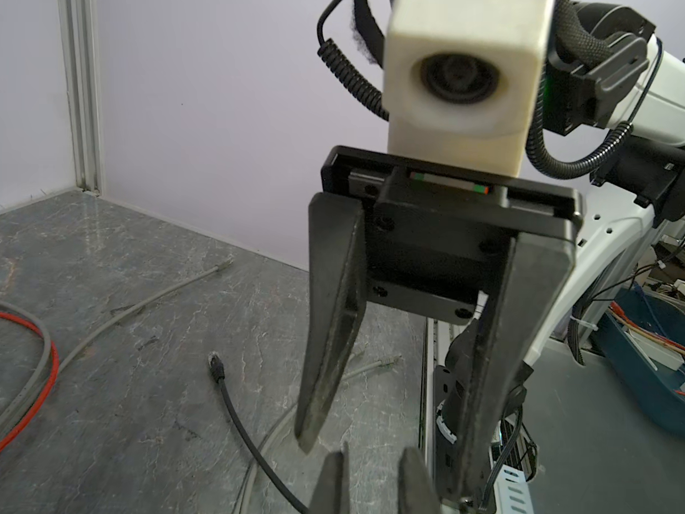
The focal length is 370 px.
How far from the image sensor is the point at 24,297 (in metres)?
0.499

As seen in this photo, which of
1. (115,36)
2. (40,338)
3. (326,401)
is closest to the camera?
(326,401)

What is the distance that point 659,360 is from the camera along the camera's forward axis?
677 mm

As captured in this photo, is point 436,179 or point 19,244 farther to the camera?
point 19,244

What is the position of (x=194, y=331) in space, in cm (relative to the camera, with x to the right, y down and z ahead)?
(-19.6, 9.3, 51.6)

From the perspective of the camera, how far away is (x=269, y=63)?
652 millimetres

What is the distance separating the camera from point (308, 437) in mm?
118

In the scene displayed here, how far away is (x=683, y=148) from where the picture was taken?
0.337 metres

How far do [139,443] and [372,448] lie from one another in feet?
0.789

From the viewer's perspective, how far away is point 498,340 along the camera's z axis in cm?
11.6

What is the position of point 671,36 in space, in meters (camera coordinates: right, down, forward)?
(0.480, -0.299, 0.517)

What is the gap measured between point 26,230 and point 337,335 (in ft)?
2.250

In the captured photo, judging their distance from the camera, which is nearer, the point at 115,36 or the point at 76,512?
the point at 76,512

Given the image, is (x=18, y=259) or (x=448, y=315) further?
(x=18, y=259)

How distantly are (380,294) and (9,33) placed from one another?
748mm

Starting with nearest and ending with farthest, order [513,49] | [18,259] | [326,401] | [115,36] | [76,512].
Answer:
[513,49] < [326,401] < [76,512] < [18,259] < [115,36]

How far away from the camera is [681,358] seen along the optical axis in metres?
0.683

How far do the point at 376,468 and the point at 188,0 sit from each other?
71.8cm

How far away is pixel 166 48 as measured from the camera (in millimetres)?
680

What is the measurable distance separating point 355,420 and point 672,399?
19.80 inches

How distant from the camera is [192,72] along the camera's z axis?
2.254 ft

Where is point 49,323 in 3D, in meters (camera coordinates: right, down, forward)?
(-0.350, 0.075, 0.475)

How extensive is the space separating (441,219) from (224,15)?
0.660 meters
